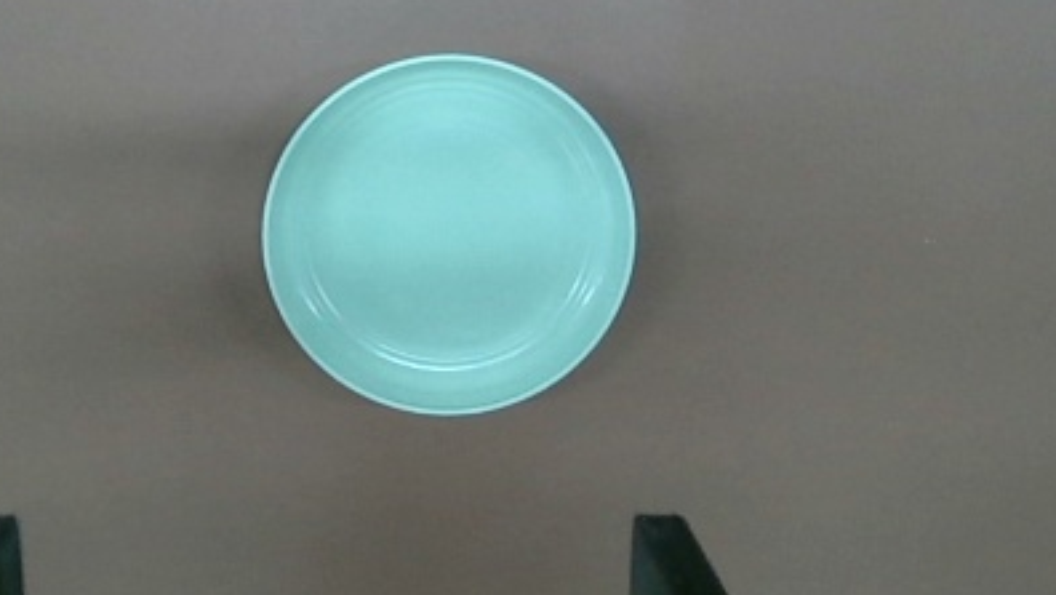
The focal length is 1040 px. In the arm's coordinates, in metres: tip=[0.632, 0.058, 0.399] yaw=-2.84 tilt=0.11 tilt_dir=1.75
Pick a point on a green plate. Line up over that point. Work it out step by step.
Green plate: pixel (449, 233)
Where the gripper would land: (385, 115)
Error right in the picture ~ 0.033 m
Error up in the picture ~ -0.066 m
Picture right, in the arm's axes = (cos(yaw), sin(yaw)) = (cos(-2.84), sin(-2.84)) = (-0.955, -0.297)
Picture up, in the arm's axes = (-sin(yaw), cos(yaw)) = (0.297, -0.955)
Move = error right * picture right + error up * picture up = 0.033 * (-0.955, -0.297) + (-0.066) * (0.297, -0.955) = (-0.051, 0.053) m
New position = tip + move = (0.632, 0.058) + (-0.051, 0.053) = (0.581, 0.111) m
Distance to move = sqrt((-0.051)**2 + 0.053**2) = 0.074 m
Lined up before the move (within 0.02 m)? 0.074 >= 0.02, so no
